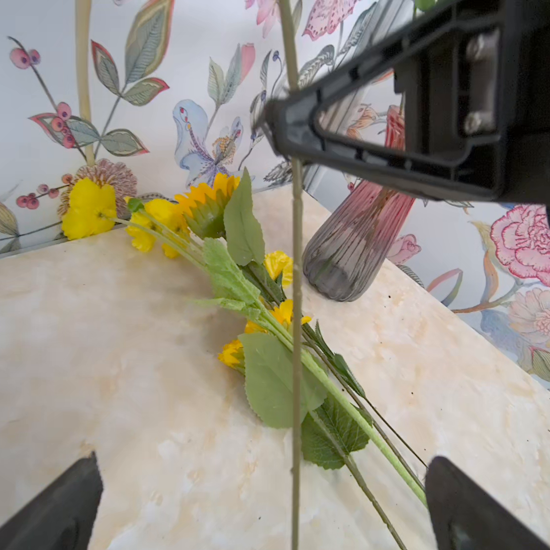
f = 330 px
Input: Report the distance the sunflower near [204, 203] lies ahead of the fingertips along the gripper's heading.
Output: About 0.277 m, forward only.
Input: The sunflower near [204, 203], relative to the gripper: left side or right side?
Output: Pretty sure it's left.
